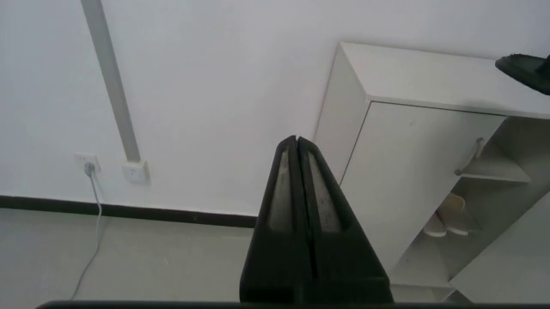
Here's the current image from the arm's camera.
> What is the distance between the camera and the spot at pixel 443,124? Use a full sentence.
The spot at pixel 443,124 lies at roughly 11.9 inches from the camera.
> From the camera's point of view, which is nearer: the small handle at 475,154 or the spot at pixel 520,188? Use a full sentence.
In the comparison between the small handle at 475,154 and the spot at pixel 520,188, the closer to the camera is the small handle at 475,154.
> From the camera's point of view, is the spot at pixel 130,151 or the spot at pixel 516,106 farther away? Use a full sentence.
Of the spot at pixel 516,106 and the spot at pixel 130,151, the more remote from the camera is the spot at pixel 130,151.
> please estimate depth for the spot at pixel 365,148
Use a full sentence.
The camera sees the spot at pixel 365,148 at a depth of 12.5 inches.
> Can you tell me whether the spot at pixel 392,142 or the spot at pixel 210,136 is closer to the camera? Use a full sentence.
When the spot at pixel 392,142 and the spot at pixel 210,136 are compared by distance to the camera, the closer is the spot at pixel 392,142.
